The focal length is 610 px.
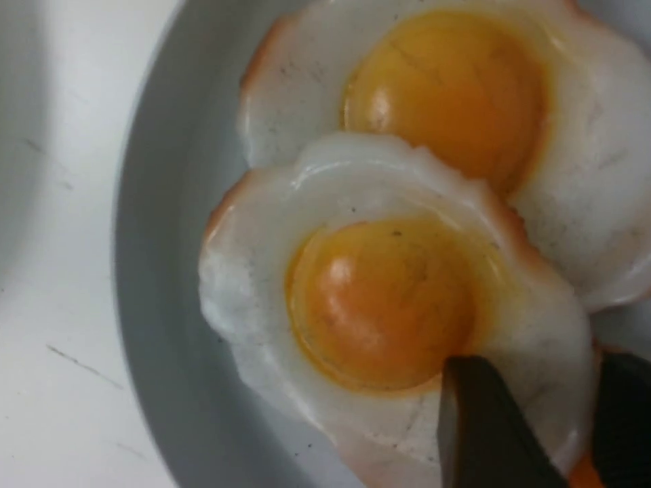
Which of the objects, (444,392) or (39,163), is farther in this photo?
(39,163)

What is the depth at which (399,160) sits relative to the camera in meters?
0.112

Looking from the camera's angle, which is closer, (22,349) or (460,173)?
(460,173)

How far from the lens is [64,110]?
144 mm

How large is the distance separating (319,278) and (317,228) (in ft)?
0.033

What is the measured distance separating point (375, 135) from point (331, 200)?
0.015 meters

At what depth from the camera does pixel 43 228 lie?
15.2cm

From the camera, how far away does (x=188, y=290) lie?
0.473 feet

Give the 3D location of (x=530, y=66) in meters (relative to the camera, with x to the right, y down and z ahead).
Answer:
(0.037, -0.032, 0.113)

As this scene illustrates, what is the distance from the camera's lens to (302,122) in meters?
0.123

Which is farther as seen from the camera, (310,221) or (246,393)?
(246,393)

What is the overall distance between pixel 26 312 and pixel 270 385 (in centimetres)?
7.3

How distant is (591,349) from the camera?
0.377ft

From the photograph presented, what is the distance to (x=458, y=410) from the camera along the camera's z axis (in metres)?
0.095

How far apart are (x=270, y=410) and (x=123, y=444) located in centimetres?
4.7

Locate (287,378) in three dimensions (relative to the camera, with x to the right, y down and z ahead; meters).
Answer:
(-0.008, 0.029, 0.131)

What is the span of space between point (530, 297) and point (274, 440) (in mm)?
73

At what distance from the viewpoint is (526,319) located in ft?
0.373

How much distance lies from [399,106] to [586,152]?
3.5 cm

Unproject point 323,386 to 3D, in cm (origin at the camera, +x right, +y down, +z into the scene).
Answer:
(0.0, 3.0, 13.0)

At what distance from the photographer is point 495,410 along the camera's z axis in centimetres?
9.4
